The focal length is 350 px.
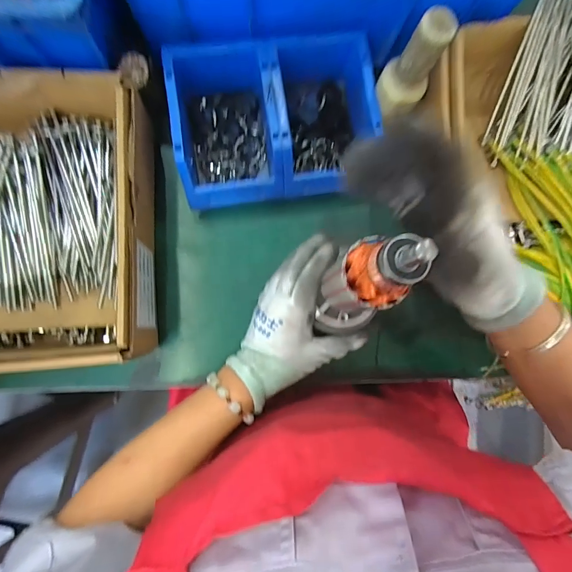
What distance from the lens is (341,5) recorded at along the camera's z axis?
35.1cm

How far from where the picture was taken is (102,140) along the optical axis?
364 millimetres

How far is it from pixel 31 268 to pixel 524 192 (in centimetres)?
51.2

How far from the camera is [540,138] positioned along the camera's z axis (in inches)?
15.22

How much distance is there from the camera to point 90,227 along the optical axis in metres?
0.352

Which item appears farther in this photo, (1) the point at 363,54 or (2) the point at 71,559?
(1) the point at 363,54

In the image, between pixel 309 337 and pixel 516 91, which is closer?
pixel 309 337

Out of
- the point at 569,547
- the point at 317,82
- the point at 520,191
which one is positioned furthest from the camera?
the point at 317,82

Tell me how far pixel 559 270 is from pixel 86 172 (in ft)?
1.562

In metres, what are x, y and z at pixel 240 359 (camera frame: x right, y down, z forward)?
(-0.046, 0.073, 0.351)

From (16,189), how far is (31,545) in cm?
31.2

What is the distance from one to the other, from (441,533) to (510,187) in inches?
13.60

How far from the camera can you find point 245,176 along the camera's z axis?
422 mm

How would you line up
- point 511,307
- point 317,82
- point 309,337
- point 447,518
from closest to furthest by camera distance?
point 447,518
point 511,307
point 309,337
point 317,82

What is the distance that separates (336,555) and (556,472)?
0.152m

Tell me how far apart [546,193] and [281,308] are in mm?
300

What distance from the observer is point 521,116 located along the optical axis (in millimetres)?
391

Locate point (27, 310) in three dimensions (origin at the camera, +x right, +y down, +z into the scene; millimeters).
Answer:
(-252, 24, 344)

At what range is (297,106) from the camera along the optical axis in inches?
16.91

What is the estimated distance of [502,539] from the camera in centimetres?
19.0

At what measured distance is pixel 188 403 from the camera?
0.341m

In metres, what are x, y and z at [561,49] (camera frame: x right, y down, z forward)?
(0.285, -0.244, 0.365)

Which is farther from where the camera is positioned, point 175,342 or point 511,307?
point 175,342
